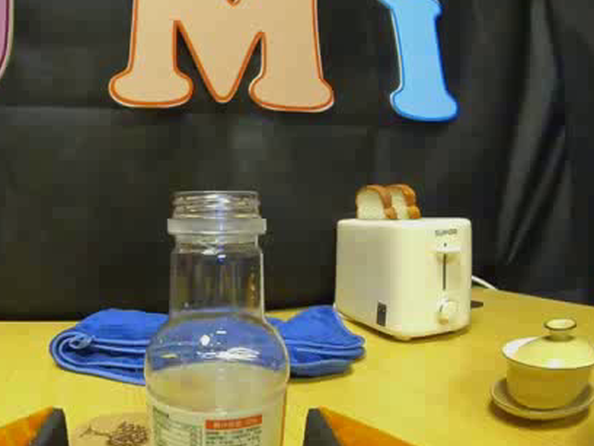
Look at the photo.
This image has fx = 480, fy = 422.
[INFO] more distant: pixel (401,254) or the coaster at (114,440): pixel (401,254)
[INFO] range pixel (76,209) to the coaster at (114,440): 15 in
[INFO] more distant of the bottle at (216,382) / pixel (398,142): pixel (398,142)
[INFO] pixel (16,110) vs pixel (532,420) depth delta: 8 in
